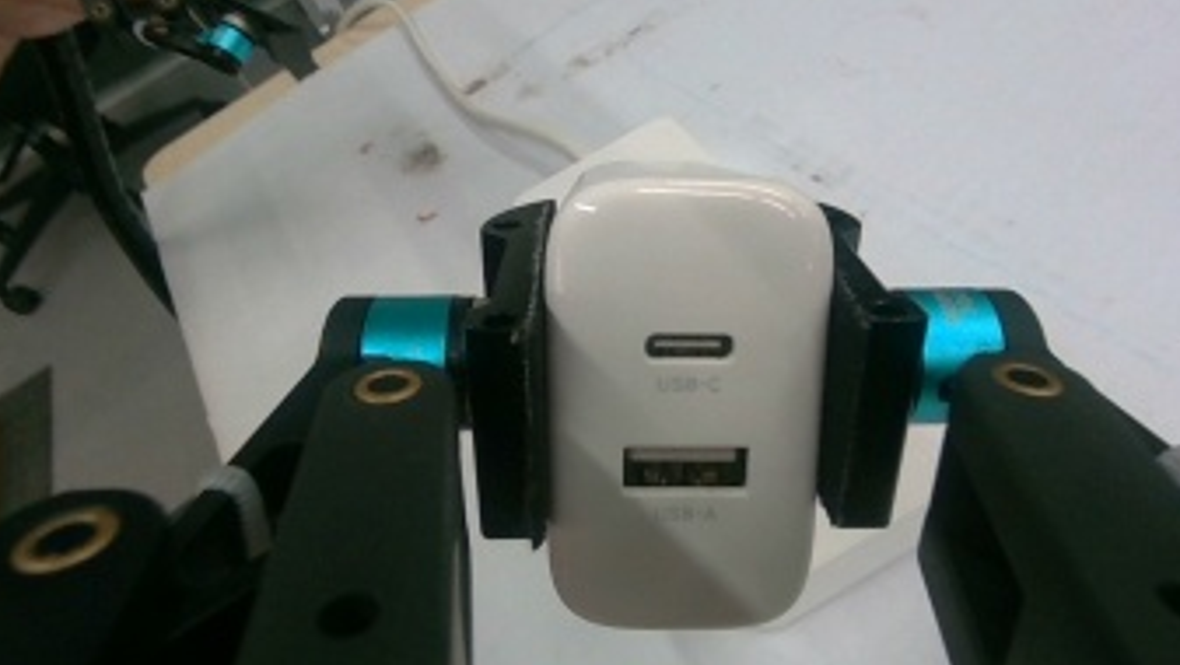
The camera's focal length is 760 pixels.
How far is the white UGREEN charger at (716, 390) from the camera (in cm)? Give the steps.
Actual size ≈ 3.3 cm
Opposite edges: (551, 390), (821, 390)
Size in the image = 821 − 551 = 270 px
Distance from the camera = focal length × actual size / size in the image = 760 × 3.3 / 270 = 9.3 cm
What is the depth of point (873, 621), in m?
0.23
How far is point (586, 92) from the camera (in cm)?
44.2
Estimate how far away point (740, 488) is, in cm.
9.5
